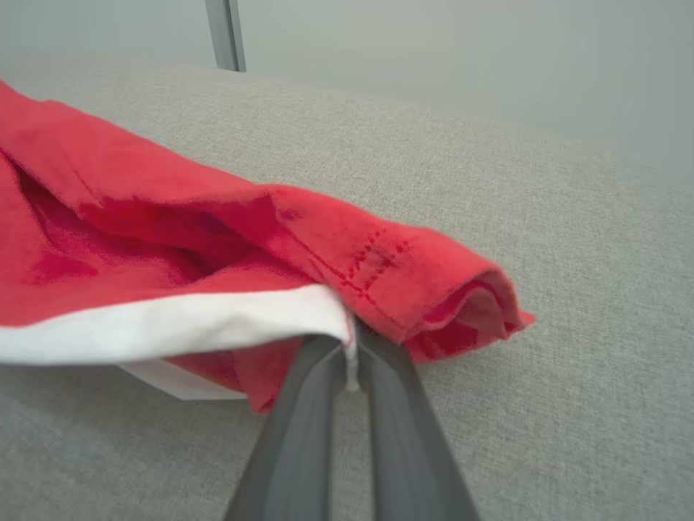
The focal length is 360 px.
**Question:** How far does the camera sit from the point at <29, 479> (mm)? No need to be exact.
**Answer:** 123

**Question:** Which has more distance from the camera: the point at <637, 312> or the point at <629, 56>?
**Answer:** point at <629, 56>

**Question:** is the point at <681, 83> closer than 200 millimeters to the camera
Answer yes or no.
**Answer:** No.

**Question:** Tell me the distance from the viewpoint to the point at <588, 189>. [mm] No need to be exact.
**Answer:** 253

